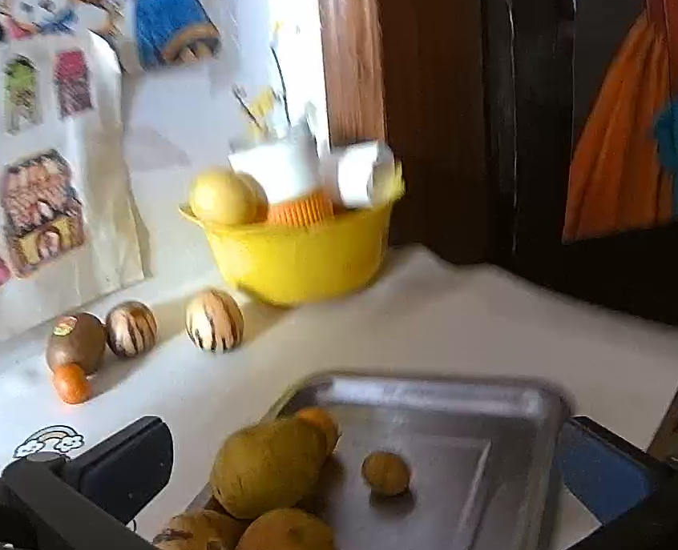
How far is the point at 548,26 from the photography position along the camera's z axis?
73.0 centimetres

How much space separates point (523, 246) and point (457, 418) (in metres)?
0.523

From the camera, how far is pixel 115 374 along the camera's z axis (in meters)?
0.492

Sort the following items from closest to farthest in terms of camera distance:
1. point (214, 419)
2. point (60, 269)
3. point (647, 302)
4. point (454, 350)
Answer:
point (214, 419) → point (454, 350) → point (60, 269) → point (647, 302)

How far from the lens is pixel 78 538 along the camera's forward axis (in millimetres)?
66

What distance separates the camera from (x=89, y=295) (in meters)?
0.557

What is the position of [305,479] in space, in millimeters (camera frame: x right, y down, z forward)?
(-19, 116, 325)

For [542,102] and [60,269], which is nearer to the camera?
[60,269]

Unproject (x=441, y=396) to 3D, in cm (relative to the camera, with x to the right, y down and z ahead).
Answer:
(7.1, 8.4, 40.6)

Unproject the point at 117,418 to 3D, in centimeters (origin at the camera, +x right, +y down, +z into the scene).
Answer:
(-17.2, 11.0, 43.3)

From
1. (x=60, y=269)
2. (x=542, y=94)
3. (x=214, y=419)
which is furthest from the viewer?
(x=542, y=94)

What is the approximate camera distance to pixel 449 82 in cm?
68.7

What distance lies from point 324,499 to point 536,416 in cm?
14.6

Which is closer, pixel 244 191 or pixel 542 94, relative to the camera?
pixel 244 191

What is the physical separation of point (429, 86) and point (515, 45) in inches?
6.66

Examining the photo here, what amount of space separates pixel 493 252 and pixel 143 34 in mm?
564

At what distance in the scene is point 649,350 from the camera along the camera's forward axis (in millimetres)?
446

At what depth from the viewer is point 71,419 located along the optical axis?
1.422ft

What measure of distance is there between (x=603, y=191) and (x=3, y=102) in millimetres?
818

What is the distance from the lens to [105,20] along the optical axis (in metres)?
0.502

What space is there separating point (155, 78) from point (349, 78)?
0.204m

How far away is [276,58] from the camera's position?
64.2 cm

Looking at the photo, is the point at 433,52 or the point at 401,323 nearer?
the point at 401,323
